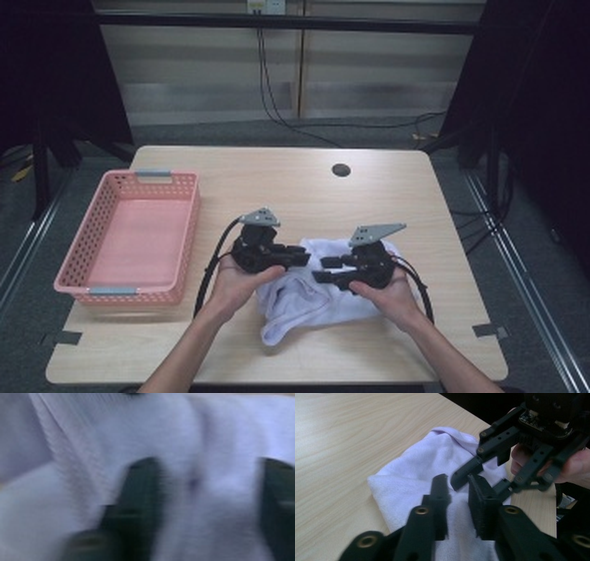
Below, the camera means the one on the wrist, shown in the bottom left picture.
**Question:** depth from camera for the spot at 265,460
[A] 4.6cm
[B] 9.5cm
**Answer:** [B] 9.5cm

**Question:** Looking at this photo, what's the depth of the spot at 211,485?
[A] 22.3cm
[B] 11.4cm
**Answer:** [B] 11.4cm

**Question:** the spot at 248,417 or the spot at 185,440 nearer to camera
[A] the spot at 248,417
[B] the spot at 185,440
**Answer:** [B] the spot at 185,440

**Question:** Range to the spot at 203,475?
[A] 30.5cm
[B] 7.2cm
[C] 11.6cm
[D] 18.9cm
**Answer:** [C] 11.6cm

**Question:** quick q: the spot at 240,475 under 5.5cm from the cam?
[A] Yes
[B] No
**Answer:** [B] No

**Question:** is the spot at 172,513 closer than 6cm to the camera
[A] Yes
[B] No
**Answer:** [B] No

